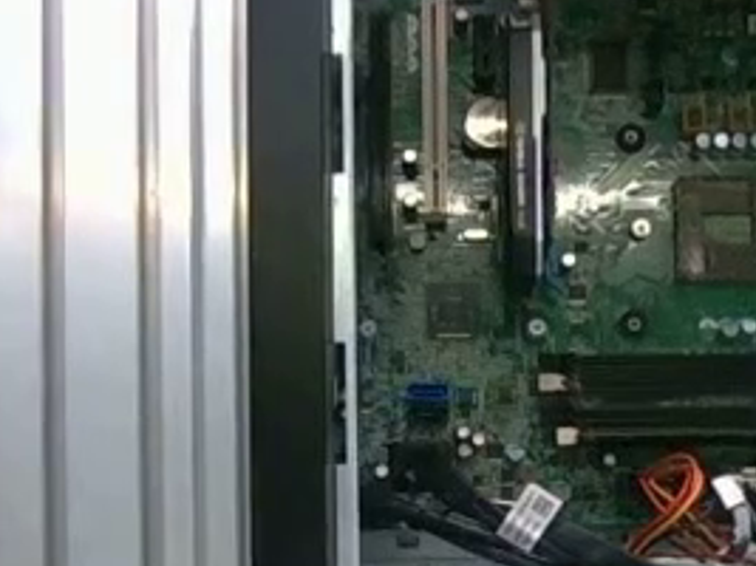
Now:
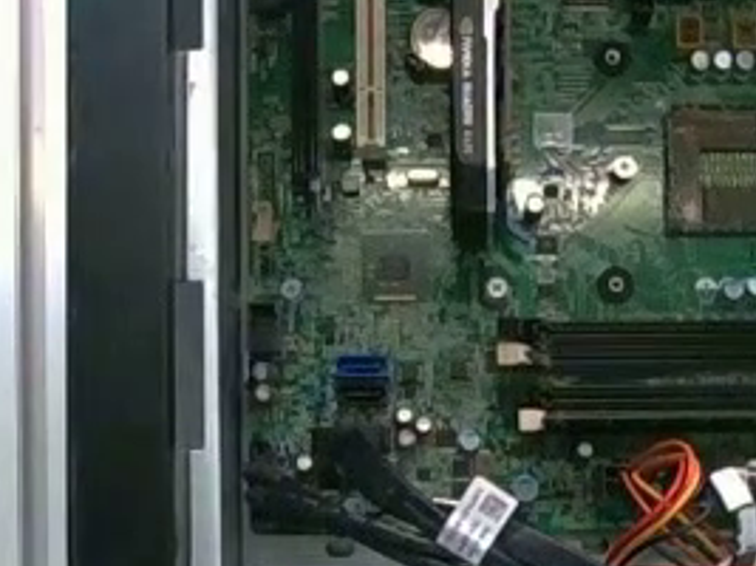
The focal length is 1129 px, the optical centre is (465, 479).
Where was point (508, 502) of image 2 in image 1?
[554, 502]
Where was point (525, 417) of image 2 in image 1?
[561, 433]
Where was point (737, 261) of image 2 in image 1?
[733, 305]
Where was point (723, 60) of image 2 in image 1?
[721, 141]
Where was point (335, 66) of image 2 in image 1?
[405, 146]
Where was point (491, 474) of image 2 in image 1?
[535, 479]
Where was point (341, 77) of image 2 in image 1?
[410, 156]
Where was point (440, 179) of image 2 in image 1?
[490, 238]
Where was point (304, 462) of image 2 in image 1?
[381, 470]
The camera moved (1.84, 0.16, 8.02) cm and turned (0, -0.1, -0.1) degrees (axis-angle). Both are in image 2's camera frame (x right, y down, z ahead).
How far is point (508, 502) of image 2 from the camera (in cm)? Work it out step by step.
Same point in image 1: (554, 502)
Lens distortion: small
Corrected for the turn = (554, 502) rotated by (0, 0.1, 0.1) degrees = (556, 502)
Shift in x = 556 - 508 = 48 px
Pixels from centre = 556 - 465 = 91 px
Depth = (focal length * move right - pixels from centre * move ahead) / shift = (1129 * 1.84 - 91 * 8.02) / 48 = (2077.36 - 729.82) / 48 = 1347.54 / 48 = 28.1 cm
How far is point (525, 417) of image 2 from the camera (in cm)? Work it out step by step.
Same point in image 1: (561, 433)
Lens distortion: small
Corrected for the turn = (561, 433) rotated by (0, 0.1, 0.1) degrees = (563, 433)
Shift in x = 563 - 525 = 38 px
Pixels from centre = 563 - 465 = 98 px
Depth = (focal length * move right - pixels from centre * move ahead) / shift = (1129 * 1.84 - 98 * 8.02) / 38 = (2077.36 - 785.96) / 38 = 1291.4 / 38 = 34.0 cm
